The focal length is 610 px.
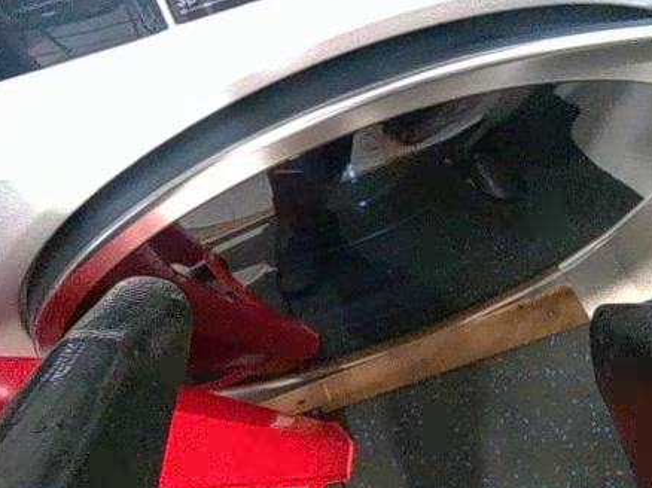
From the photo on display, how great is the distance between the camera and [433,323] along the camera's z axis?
651 millimetres

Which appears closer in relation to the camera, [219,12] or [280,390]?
[219,12]

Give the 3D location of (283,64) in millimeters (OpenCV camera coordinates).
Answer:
(-14, -59, 199)

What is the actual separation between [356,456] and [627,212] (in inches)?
14.62

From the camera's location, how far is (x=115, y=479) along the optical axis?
67 mm

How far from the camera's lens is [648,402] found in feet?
0.272

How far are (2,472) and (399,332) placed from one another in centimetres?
60.2

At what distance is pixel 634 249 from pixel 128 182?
2.391 ft

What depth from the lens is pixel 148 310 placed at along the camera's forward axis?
0.085m

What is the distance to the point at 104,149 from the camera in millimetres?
207

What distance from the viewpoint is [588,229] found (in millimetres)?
597

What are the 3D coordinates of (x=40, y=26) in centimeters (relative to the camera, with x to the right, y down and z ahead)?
(-7.6, -5.8, 16.1)

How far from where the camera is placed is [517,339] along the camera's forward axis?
2.283 feet

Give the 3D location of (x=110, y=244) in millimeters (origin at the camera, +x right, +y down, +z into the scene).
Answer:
(-84, 0, 235)

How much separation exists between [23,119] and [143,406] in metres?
0.142

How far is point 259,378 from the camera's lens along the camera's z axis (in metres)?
0.604

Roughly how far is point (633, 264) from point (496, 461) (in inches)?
13.70

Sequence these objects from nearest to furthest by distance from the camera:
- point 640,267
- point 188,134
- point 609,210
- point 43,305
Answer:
point 188,134 < point 43,305 < point 609,210 < point 640,267

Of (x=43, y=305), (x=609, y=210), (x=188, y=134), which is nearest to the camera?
(x=188, y=134)

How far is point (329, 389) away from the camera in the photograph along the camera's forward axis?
699 millimetres

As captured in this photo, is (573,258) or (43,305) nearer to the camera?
(43,305)

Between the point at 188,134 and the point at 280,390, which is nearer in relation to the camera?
the point at 188,134

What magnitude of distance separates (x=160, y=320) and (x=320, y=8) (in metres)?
0.129
